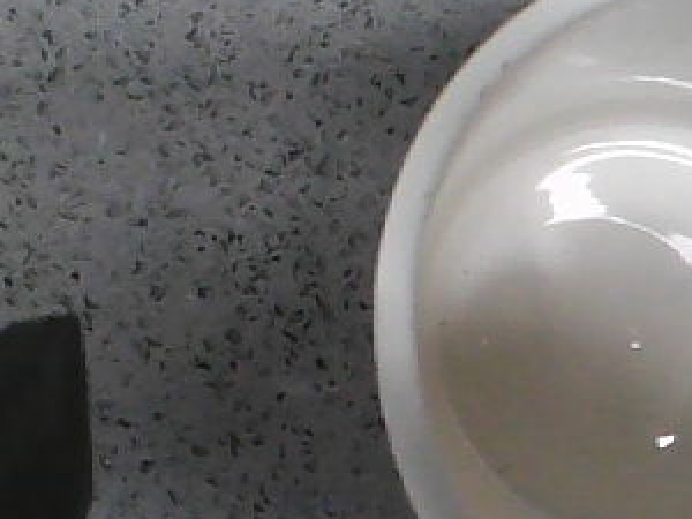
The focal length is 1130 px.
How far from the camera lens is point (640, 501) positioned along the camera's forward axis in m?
0.21

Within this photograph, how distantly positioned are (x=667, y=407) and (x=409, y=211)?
0.329ft

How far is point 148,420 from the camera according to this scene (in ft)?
0.72

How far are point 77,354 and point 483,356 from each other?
0.385 ft

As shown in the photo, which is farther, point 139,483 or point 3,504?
point 139,483

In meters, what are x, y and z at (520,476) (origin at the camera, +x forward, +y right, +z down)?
(0.213, 0.032, 0.040)

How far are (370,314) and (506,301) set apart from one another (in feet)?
0.09

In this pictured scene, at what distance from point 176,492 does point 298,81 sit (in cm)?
8.0

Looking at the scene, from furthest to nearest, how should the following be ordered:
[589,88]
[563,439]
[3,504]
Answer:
1. [563,439]
2. [589,88]
3. [3,504]

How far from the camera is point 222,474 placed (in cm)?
21.7

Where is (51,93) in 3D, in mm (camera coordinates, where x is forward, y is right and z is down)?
(225, -57, -33)

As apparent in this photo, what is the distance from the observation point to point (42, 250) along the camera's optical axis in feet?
0.73

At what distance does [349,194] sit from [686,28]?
0.09 meters

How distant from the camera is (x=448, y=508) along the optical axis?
13.1 cm

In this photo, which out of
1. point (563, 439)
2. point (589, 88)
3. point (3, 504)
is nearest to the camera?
point (3, 504)

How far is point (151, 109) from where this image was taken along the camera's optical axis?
0.22 m

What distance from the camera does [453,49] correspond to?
22.2 centimetres

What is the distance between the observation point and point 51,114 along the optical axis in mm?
225

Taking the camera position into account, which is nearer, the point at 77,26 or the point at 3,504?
the point at 3,504

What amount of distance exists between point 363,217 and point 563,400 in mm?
51

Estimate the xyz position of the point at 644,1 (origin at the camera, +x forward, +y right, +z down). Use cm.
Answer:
(14.1, 3.8, -3.3)

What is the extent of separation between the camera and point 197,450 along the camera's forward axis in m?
0.22

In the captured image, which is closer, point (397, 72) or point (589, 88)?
point (589, 88)
